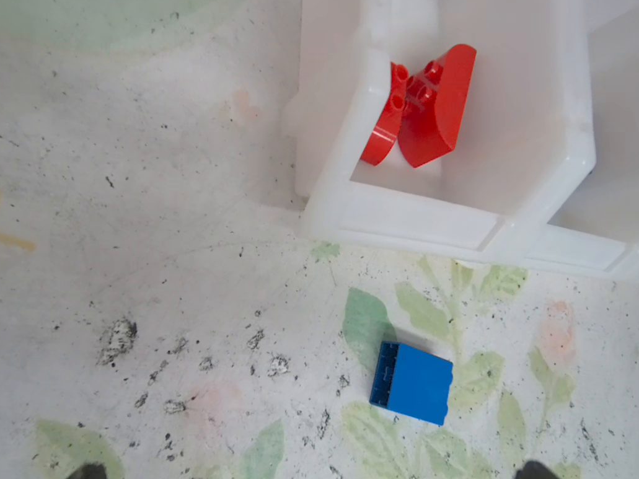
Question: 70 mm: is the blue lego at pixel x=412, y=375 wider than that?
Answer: no

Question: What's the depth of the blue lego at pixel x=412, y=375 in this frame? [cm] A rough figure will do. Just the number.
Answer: 21

